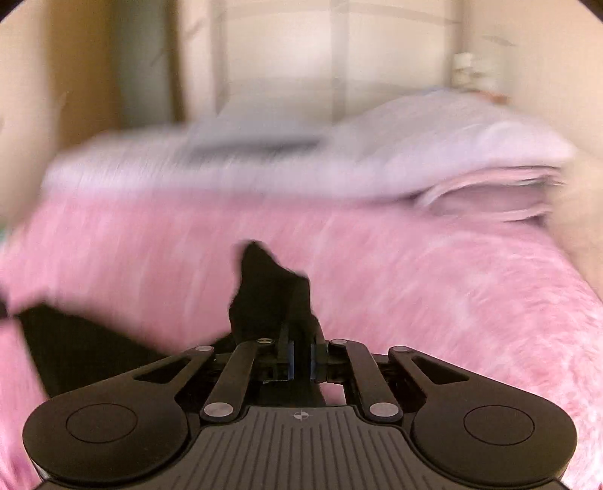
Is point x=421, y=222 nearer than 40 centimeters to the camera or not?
No
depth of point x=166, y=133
95.1 centimeters
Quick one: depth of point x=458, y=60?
132.7 centimeters
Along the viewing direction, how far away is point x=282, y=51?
151.8 centimeters
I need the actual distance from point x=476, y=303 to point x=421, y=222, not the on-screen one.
25.3 centimeters
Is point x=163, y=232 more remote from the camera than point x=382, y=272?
Yes
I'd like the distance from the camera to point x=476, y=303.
40.2 centimeters
